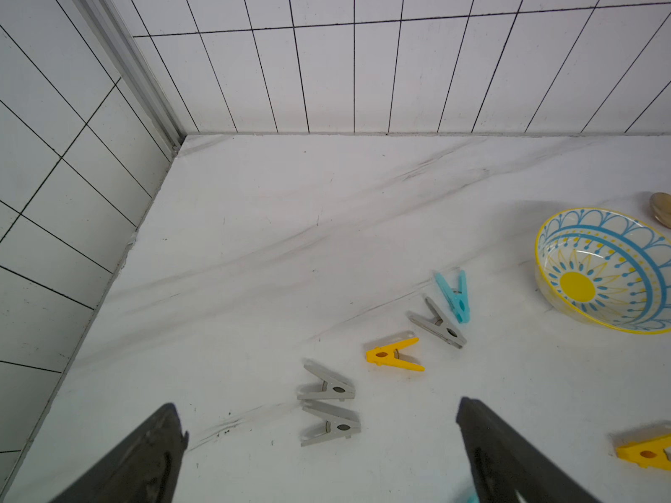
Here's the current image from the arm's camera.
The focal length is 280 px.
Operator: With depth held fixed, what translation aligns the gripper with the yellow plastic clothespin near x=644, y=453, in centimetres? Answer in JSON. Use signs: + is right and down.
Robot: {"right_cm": 27.0, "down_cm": 15.2}
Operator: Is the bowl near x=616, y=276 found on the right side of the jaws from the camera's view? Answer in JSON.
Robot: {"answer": true}
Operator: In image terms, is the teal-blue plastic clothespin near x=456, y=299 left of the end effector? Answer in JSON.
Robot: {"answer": false}
